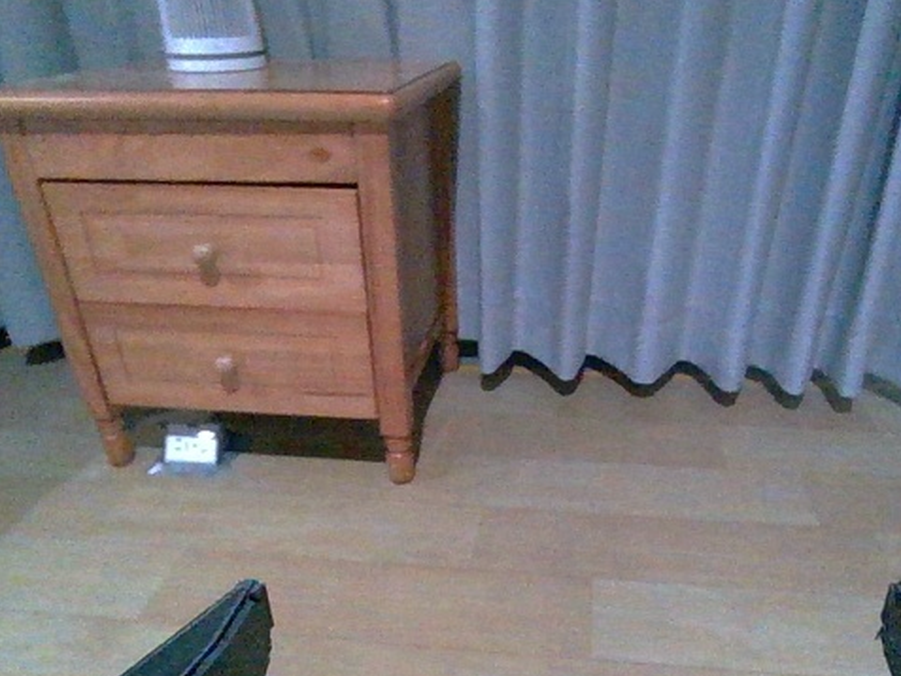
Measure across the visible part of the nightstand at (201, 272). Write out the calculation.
Physical size ≈ 53.5 cm
Opposite edges: (44, 272), (452, 272)
Size in the image = 452 - 44 = 408 px
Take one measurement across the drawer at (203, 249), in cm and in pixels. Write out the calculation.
Physical size ≈ 13.9 cm
Opposite edges: (202, 305), (205, 186)
Size in the image = sqrt((205 - 202)^2 + (305 - 186)^2) = 119 px
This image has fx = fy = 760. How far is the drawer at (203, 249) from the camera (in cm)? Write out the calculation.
Depth = focal length * physical size / size in the image = 760 * 13.9 / 119 = 88.8 cm
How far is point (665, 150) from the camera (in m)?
1.00
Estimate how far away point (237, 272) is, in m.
0.88
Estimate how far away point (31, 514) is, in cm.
101.0
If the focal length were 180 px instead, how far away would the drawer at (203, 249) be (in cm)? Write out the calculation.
Depth = focal length * physical size / size in the image = 180 * 13.9 / 119 = 21.0 cm
